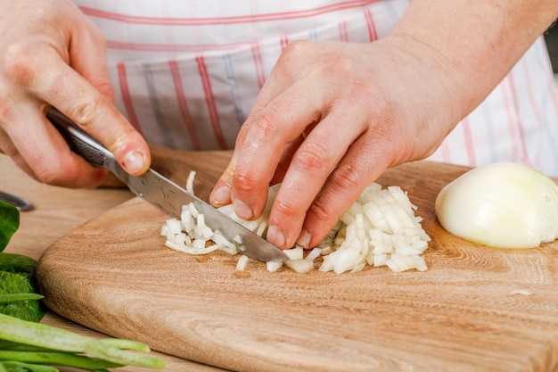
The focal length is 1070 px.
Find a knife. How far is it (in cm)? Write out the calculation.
Position in the image: (164, 192)
Edges: (46, 117), (285, 260)
Span in the image = sqrt((285 - 46)^2 + (260 - 117)^2) = 279 px
Real span ≈ 15.5 cm
Distance = focal length * real span / span in the image = 1070 * 15.5 / 279 = 59.4 cm
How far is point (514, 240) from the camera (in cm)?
55.7
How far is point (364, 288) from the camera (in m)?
0.525
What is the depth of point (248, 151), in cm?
52.7
